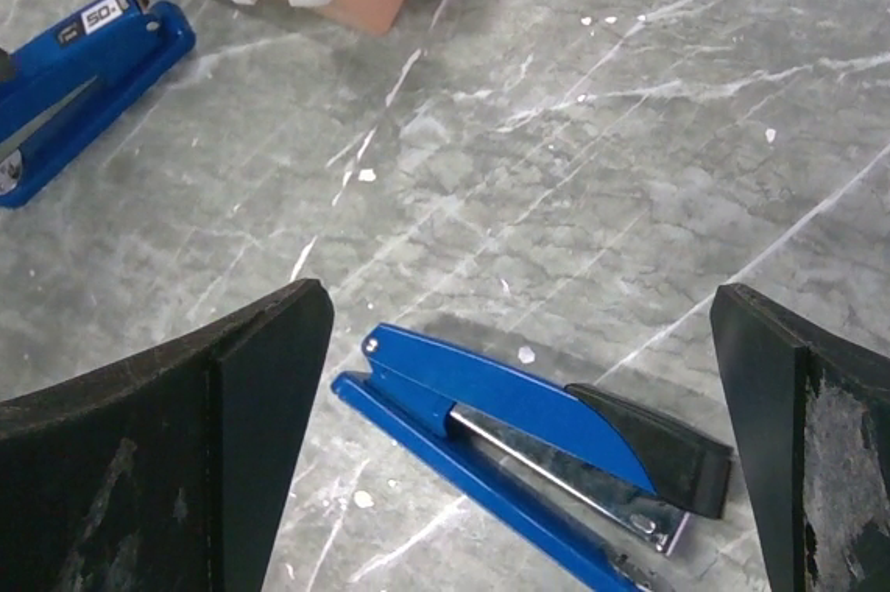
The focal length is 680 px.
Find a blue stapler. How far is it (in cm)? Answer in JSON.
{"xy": [466, 408], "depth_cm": 25.8}
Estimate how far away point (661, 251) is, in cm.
26.8
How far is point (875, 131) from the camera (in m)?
0.254
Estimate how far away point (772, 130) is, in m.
0.264
